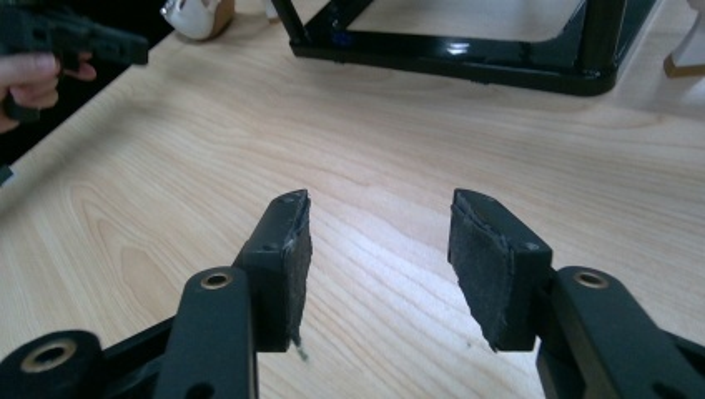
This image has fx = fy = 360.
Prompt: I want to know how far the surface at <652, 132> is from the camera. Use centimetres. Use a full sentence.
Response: From where the picture was taken, the surface at <652, 132> is about 17.5cm away.

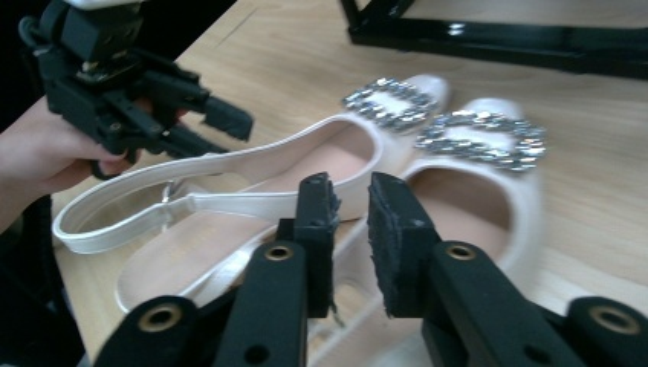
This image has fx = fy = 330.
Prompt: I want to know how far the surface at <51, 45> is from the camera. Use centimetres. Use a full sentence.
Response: From where the picture was taken, the surface at <51, 45> is about 20.8cm away.

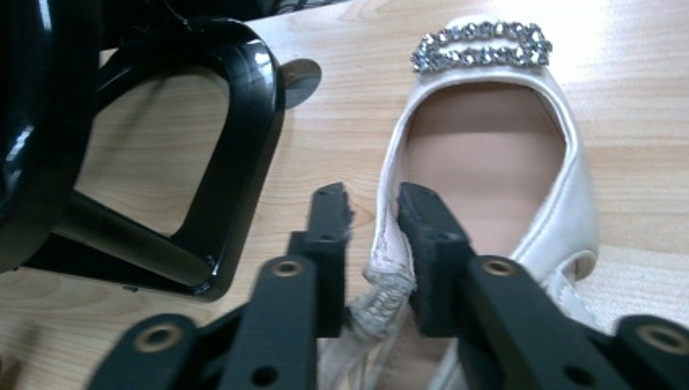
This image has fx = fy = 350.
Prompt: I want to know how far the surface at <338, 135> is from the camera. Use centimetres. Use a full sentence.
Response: From where the picture was taken, the surface at <338, 135> is about 21.7cm away.

